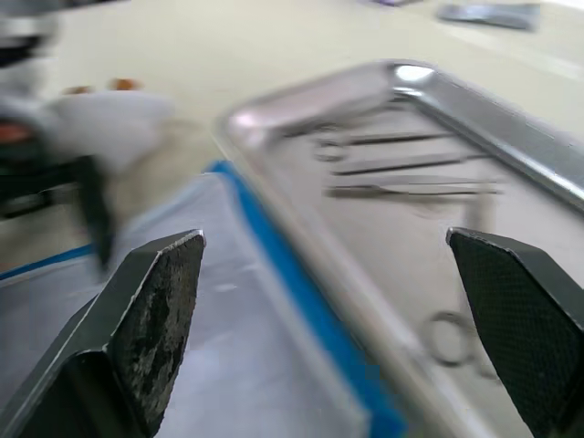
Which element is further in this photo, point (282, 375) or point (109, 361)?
point (282, 375)

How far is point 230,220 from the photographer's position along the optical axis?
216mm

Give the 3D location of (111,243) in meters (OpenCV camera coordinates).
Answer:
(-0.097, 0.014, 0.193)

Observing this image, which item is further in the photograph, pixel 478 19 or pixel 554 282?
pixel 478 19

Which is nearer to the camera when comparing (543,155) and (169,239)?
(169,239)

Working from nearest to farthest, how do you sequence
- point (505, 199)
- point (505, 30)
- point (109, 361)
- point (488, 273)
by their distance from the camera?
1. point (109, 361)
2. point (488, 273)
3. point (505, 199)
4. point (505, 30)

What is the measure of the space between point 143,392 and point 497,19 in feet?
1.969

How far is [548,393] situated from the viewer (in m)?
0.062

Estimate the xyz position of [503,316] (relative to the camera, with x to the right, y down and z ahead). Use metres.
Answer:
(0.044, 0.021, 0.074)

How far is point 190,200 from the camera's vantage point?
0.782 feet

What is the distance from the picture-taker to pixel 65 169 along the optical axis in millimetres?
216

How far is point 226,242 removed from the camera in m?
0.205

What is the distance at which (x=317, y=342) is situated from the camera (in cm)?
16.5

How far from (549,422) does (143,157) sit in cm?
27.7

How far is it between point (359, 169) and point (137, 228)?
155 millimetres

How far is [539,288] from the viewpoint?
6.3 cm

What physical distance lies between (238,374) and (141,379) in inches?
4.10

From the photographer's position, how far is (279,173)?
0.256 m

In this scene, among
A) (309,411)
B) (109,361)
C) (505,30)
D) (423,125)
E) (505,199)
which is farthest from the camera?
(505,30)

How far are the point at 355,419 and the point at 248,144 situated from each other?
194 millimetres

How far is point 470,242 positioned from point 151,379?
7.8 cm

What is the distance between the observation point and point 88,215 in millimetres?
198

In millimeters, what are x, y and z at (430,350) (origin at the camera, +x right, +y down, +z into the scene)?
(63, 62, 166)
